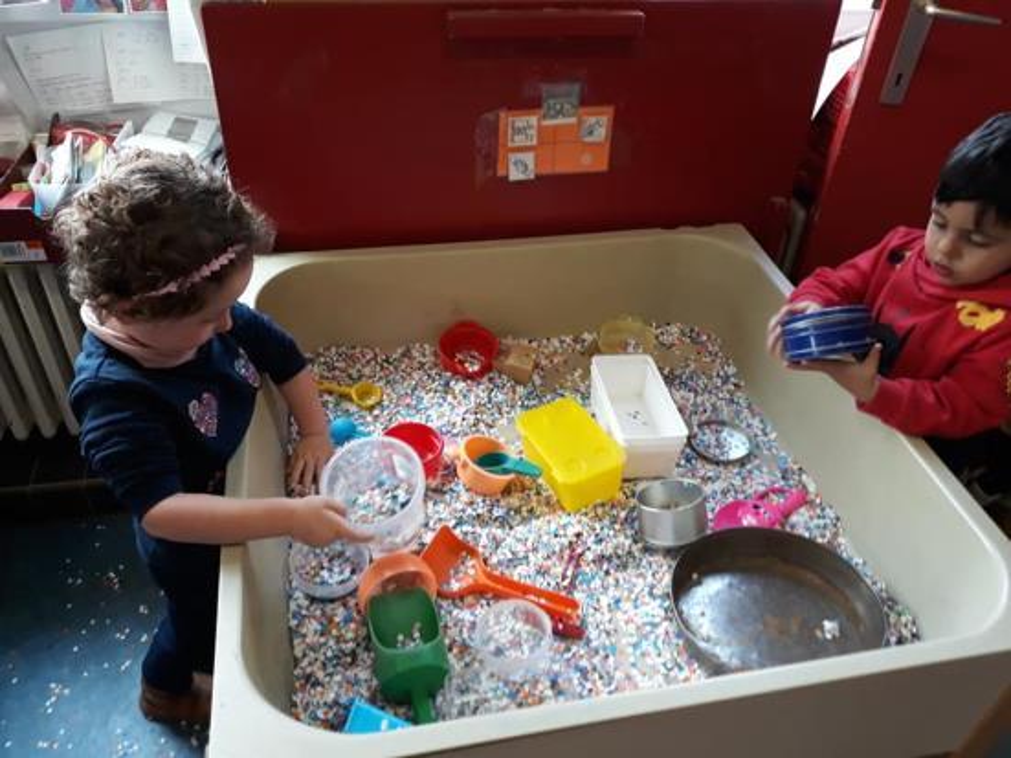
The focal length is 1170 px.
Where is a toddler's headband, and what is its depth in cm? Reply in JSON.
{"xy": [197, 274], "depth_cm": 124.2}
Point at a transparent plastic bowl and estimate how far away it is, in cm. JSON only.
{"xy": [378, 490], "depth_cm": 151.6}
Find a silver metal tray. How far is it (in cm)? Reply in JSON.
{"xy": [771, 601], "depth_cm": 143.9}
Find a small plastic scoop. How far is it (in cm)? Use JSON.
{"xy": [492, 582], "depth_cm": 142.4}
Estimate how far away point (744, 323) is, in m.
1.791
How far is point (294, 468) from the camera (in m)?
1.543
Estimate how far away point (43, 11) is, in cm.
185.4
